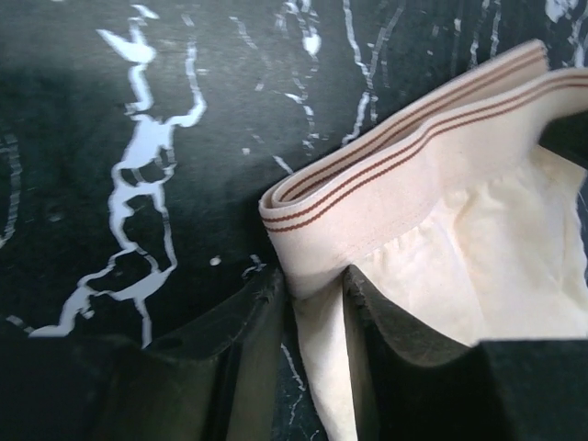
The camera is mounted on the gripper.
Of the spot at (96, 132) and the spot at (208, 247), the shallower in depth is the spot at (96, 132).
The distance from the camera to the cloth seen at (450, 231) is 18.0cm.
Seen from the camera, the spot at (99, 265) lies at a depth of 12.4cm.
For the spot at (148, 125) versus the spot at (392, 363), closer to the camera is the spot at (392, 363).
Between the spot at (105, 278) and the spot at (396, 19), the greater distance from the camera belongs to the spot at (396, 19).
